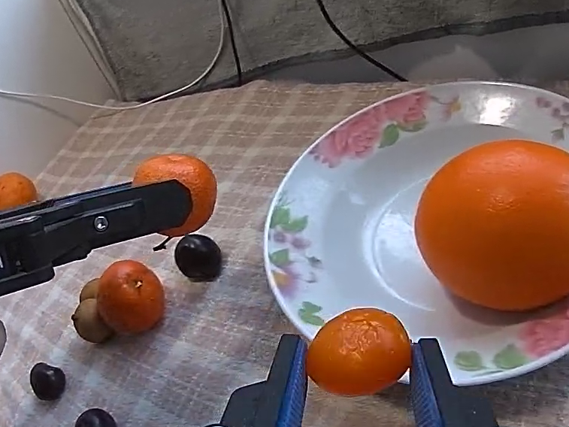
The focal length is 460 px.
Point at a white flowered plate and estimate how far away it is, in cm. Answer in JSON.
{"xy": [340, 245], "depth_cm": 22.6}
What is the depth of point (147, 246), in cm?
29.7
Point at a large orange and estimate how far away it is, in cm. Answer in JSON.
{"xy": [510, 225], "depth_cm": 14.8}
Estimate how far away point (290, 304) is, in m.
0.19
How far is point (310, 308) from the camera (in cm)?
18.7
